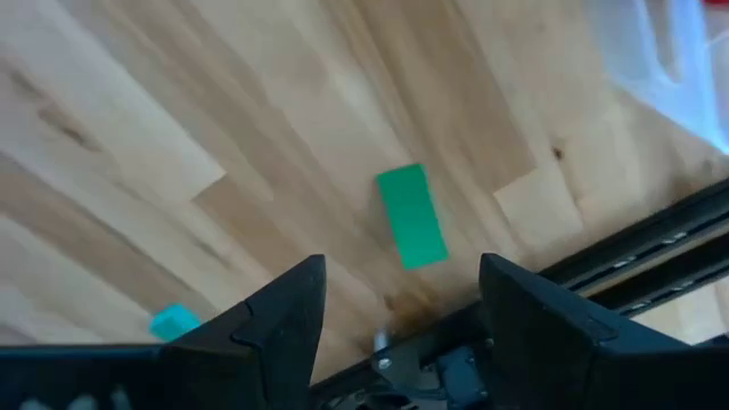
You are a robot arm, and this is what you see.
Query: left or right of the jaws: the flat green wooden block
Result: right
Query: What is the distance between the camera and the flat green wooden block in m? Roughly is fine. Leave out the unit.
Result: 0.26
